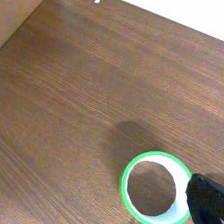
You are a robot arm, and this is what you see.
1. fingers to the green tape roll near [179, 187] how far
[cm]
~23.8 cm
